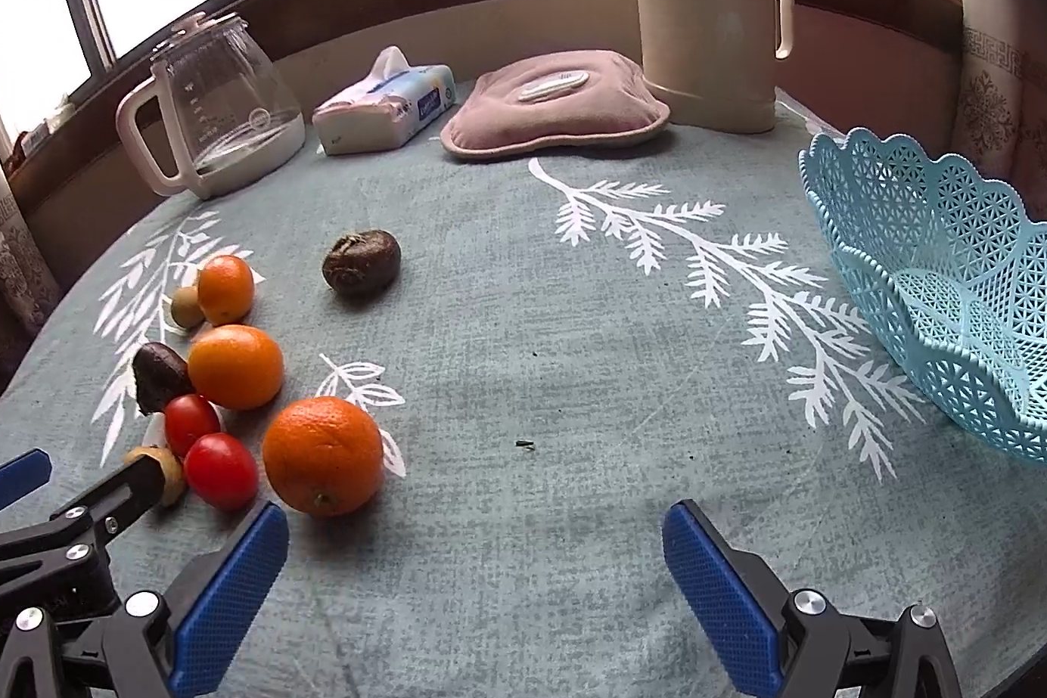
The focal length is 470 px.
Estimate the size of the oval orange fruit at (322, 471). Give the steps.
Physical size ≈ 3.7 cm
Edges: (320, 396), (324, 516)
Size in the image = sqrt((324 - 320)^2 + (516 - 396)^2) = 120 px
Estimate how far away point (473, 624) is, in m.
0.113
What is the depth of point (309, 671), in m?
0.109
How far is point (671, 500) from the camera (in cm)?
12.5
